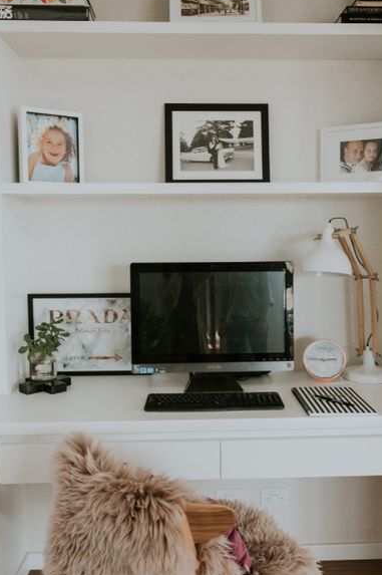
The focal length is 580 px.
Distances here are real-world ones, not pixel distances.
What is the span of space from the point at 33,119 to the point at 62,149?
14 centimetres

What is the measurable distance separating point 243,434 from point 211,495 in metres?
0.73

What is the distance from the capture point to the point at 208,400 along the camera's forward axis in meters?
1.87

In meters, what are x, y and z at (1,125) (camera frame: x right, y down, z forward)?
(-0.64, -0.55, 1.98)

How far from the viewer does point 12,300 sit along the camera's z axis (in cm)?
211

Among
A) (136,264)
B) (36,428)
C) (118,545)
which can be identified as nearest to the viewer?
(118,545)

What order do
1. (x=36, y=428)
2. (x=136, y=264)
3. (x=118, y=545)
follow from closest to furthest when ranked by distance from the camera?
(x=118, y=545) → (x=36, y=428) → (x=136, y=264)

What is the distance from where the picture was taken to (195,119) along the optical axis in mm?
2219

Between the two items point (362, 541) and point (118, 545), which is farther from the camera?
point (362, 541)

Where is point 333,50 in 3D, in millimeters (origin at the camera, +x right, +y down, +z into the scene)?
(528, -878, 2122)

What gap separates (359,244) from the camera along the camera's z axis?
7.12 ft

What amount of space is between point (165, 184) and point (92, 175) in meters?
0.40

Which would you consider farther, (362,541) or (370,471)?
(362,541)

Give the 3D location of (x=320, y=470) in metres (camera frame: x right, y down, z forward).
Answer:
(0.40, 0.56, 1.78)

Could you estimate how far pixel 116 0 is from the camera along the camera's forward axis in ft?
7.25

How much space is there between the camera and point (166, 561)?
1180 millimetres

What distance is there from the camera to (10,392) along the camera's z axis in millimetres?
2073

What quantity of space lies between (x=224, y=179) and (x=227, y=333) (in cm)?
59

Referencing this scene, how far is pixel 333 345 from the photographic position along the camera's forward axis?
2.17 metres

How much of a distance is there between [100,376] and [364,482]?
1163mm

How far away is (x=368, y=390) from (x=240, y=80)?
1267 millimetres

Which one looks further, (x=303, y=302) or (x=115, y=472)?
(x=303, y=302)

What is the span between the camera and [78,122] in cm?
218
